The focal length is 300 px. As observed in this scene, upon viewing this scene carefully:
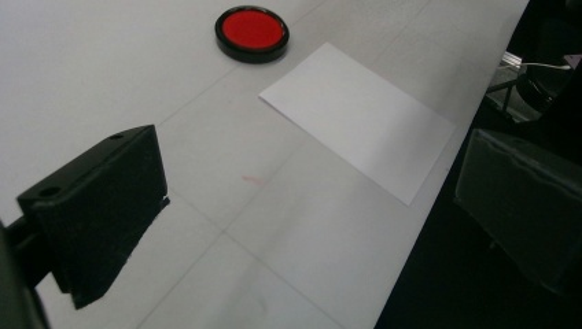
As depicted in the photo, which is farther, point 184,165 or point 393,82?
point 393,82

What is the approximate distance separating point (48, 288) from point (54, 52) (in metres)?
0.19

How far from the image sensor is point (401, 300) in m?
0.20

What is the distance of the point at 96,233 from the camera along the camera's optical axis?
6.4 cm

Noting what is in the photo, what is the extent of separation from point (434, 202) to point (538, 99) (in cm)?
70.4

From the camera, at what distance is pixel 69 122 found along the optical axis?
0.700 feet

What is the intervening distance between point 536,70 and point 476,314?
78.2 centimetres

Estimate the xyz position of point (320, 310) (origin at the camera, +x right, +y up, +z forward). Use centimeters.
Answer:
(1.7, -8.7, 17.7)

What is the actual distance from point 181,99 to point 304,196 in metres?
0.13

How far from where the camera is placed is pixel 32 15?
0.26 m

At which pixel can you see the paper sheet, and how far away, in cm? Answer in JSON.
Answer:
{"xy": [360, 119], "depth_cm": 25.7}

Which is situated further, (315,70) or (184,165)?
(315,70)

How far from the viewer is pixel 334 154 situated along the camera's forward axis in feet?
0.77

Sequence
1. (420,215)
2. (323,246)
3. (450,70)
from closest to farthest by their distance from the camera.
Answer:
(323,246) < (420,215) < (450,70)

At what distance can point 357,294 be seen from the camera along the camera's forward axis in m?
0.18

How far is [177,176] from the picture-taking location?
20.6 centimetres

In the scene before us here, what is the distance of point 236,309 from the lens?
0.17 meters

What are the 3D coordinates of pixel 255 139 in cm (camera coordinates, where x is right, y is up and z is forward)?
(-2.7, 2.0, 23.1)
